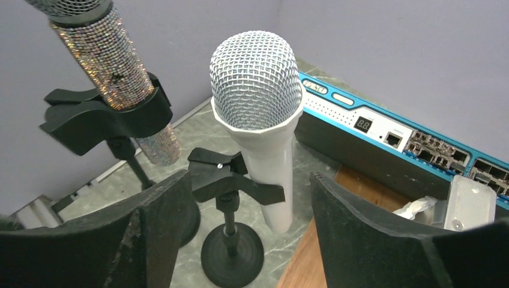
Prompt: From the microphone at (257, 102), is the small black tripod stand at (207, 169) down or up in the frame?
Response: down

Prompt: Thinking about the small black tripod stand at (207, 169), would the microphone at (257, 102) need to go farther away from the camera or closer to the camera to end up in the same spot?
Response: farther

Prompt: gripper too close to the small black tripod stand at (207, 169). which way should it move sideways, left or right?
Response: right

